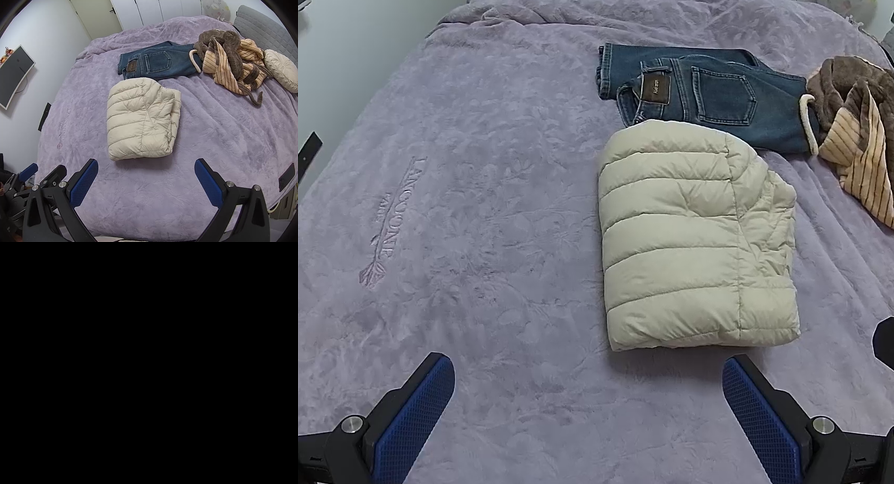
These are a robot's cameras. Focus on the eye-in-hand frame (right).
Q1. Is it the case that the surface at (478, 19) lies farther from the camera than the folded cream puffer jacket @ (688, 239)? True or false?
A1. True

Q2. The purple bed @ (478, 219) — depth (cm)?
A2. 44.8 cm

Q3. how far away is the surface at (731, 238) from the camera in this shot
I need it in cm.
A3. 33.4 cm

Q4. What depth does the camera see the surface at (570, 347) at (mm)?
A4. 363 mm

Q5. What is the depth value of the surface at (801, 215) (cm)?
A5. 45.3 cm

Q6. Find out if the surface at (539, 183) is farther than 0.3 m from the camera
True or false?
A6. True

